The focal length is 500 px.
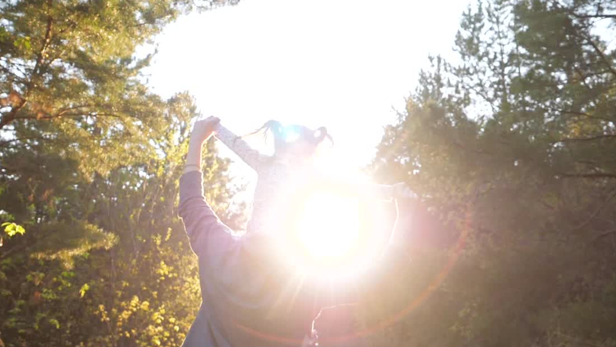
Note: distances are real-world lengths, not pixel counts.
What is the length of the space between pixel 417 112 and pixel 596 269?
5922mm

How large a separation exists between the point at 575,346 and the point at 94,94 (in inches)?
418

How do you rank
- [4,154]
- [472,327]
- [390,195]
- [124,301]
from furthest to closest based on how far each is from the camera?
1. [472,327]
2. [124,301]
3. [4,154]
4. [390,195]

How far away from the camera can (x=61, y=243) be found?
25.9 ft

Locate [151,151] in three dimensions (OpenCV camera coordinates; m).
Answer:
(-2.71, -0.37, 8.81)

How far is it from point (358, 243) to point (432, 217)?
14562 mm

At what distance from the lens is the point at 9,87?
6928 mm

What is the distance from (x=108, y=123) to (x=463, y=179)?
6099 mm

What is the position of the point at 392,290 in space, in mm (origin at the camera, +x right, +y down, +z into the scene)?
(2852, 3914, 16705)

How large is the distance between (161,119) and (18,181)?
3353 millimetres

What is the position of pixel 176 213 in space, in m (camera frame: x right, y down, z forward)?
(-2.96, 0.90, 11.40)

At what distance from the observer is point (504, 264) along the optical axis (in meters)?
11.0

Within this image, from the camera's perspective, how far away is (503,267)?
437 inches

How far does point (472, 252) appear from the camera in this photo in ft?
38.0

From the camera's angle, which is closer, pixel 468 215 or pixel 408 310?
pixel 468 215

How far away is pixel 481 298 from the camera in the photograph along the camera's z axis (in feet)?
42.4

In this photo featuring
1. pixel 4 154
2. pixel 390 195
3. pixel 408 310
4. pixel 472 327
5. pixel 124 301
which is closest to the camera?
pixel 390 195

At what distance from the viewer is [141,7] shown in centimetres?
724

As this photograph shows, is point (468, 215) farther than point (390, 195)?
Yes

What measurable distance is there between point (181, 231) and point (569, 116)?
327 inches

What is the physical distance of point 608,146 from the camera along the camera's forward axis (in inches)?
328

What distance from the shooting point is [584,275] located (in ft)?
35.6

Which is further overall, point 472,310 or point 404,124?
point 472,310
